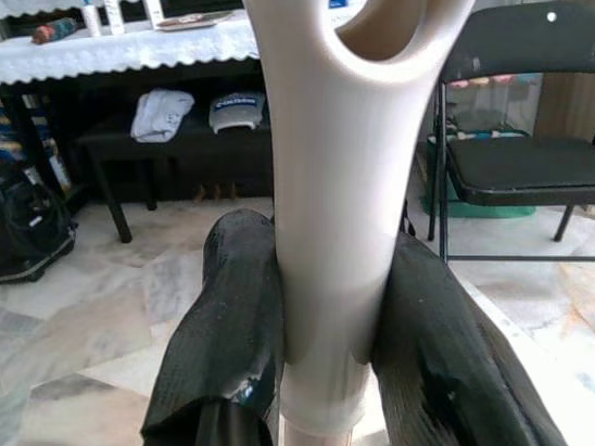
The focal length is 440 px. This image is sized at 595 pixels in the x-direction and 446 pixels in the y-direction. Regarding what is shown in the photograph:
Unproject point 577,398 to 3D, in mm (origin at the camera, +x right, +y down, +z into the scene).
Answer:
(584, 367, 937)

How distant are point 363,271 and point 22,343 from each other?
1.412 m

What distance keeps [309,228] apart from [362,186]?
0.010 m

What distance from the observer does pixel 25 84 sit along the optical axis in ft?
4.635

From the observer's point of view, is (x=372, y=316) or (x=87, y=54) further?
(x=87, y=54)

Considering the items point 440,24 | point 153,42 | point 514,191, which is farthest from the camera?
point 153,42

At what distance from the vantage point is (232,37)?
1.266 meters

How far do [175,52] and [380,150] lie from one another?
54.87 inches

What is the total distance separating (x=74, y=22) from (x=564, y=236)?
5.746 feet

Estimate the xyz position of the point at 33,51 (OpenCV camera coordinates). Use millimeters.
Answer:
(-824, -535, 1346)

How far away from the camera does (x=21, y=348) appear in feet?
3.901

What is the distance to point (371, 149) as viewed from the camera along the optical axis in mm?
61

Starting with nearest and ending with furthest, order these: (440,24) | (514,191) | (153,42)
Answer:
(440,24) → (514,191) → (153,42)

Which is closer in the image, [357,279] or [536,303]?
[357,279]

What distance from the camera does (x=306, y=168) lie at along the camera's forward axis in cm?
6.3

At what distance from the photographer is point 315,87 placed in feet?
0.185

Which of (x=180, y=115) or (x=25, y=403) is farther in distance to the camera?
(x=180, y=115)

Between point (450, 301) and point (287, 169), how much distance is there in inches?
1.31

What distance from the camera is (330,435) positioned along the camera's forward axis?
10.1cm

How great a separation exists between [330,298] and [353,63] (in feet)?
0.124

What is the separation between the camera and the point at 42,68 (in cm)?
136.8

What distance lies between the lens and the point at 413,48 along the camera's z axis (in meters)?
0.061

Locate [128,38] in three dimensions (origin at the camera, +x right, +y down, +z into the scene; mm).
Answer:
(-508, -555, 1301)
